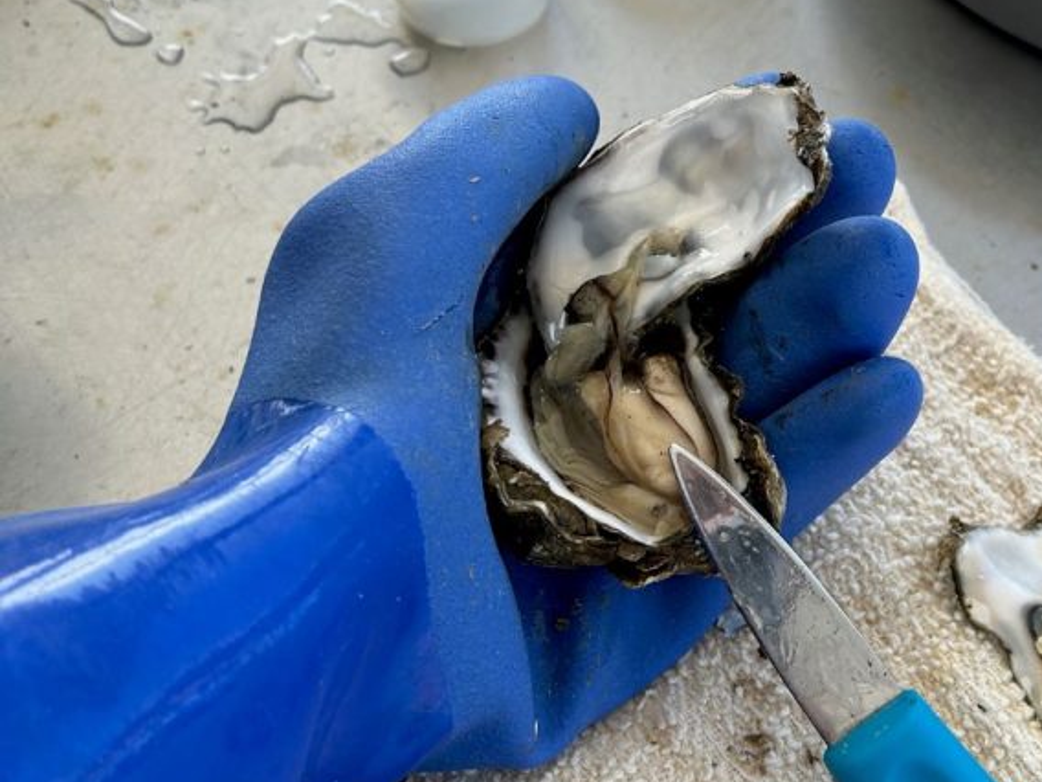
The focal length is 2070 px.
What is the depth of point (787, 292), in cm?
48.3
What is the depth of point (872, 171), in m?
0.50
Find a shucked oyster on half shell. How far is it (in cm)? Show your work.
Pixel: (642, 331)
Edges: (553, 564), (736, 87)
Size in pixels = sqrt((736 - 553)^2 + (564 - 87)^2) = 511 px
True size: about 12.0 cm
Depth = focal length * true size / size in pixels = 2070 * 12.0 / 511 = 48.6 cm
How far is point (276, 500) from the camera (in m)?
0.41
